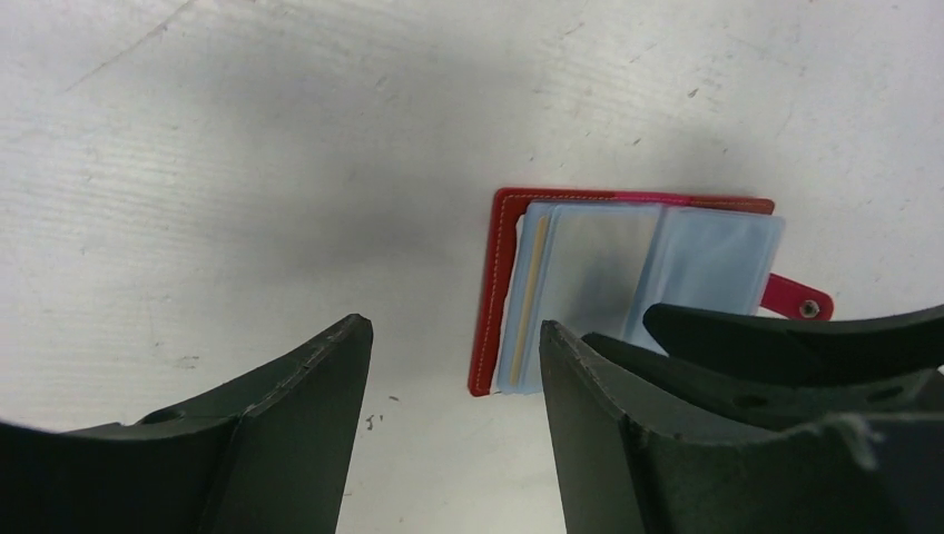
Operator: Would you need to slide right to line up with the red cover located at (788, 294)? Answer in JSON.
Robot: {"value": true}
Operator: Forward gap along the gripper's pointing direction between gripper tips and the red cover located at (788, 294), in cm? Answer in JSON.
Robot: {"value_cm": 8.6}
